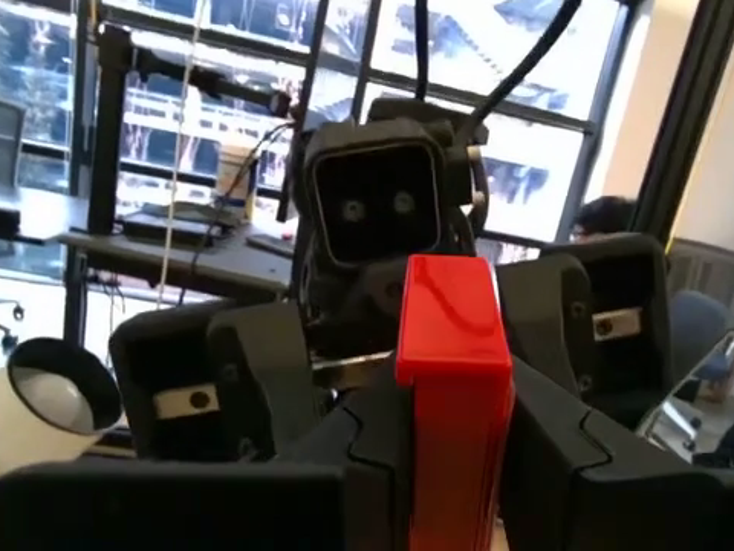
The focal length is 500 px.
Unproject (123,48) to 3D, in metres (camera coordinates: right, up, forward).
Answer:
(-0.451, 0.422, 0.948)

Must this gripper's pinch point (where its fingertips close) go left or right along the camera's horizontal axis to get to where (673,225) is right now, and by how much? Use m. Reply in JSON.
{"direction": "right", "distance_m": 0.320}

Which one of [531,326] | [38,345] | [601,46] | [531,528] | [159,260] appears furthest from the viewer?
[601,46]

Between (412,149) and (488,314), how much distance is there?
0.097m

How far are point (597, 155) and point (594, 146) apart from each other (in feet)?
0.279

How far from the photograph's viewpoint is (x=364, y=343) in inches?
6.79

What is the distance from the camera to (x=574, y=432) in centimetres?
6.5

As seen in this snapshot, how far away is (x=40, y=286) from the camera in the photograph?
3.034m

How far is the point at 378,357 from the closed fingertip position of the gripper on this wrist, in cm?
6.3

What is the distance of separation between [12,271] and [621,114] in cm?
382.3

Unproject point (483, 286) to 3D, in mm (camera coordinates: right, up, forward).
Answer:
(23, -2, 94)

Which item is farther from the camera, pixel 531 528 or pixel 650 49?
pixel 650 49

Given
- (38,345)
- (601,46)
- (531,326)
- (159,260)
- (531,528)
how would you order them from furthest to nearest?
(601,46) > (159,260) > (38,345) > (531,326) > (531,528)

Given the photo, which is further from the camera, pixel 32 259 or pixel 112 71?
pixel 32 259

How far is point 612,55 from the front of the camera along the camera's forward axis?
312.0 centimetres

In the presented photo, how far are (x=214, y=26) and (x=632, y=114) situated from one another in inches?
102.40

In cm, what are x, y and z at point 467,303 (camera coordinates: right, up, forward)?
(1.8, -0.5, 8.9)

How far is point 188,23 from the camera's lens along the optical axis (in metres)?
2.960

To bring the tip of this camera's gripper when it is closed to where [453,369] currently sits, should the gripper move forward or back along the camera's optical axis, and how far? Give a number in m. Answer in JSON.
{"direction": "back", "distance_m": 0.033}

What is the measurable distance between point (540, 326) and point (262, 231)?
118.7cm

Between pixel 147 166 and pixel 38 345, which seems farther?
pixel 147 166

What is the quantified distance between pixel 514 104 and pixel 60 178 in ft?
9.482

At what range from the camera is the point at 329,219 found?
17.1 centimetres

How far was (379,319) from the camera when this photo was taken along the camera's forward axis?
0.564 ft

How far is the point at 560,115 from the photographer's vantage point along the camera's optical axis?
10.671 ft

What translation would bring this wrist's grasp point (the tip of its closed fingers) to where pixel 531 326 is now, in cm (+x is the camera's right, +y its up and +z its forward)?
(3.0, 0.5, 3.2)

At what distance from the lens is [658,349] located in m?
0.168
